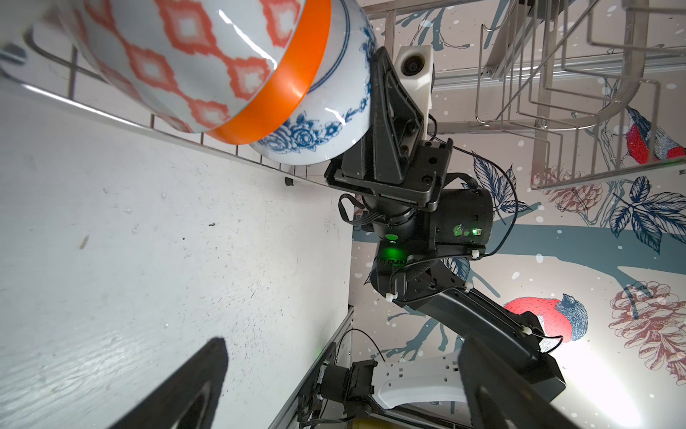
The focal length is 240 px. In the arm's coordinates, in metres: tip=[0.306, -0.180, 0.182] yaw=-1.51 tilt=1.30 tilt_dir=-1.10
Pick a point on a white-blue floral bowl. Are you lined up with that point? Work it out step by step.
White-blue floral bowl: at (327, 124)
Going straight down, the gripper lands at: (61, 296)
Offset right in the picture ~ 0.051 m
Offset up in the picture ~ 0.094 m
Picture right, in the arm's axes = (cos(yaw), sin(yaw)) = (cos(-1.51), sin(-1.51)) = (0.061, -0.998)
Picture up, in the arm's axes = (-sin(yaw), cos(yaw)) = (0.998, 0.061)
Move = offset right * picture right + offset up * picture up = 0.051 * (0.061, -0.998) + 0.094 * (0.998, 0.061) = (0.097, -0.045) m
New position = tip + move = (0.306, -0.180) + (0.097, -0.045) = (0.403, -0.225) m
Distance to move = sqrt(0.097**2 + (-0.045)**2) = 0.107 m
Lined up (within 0.02 m)? 0.107 >= 0.02, so no
